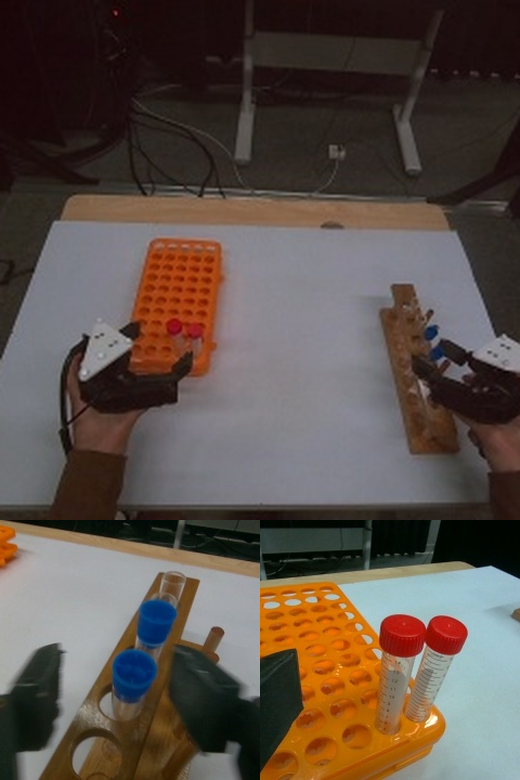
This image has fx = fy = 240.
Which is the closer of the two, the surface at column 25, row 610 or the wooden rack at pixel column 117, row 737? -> The wooden rack at pixel column 117, row 737 is in front.
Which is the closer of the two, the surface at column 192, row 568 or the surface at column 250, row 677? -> The surface at column 250, row 677 is in front.
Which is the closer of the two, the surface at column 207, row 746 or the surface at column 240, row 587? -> The surface at column 207, row 746 is in front.
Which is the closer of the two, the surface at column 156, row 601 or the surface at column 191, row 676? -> The surface at column 191, row 676 is in front.
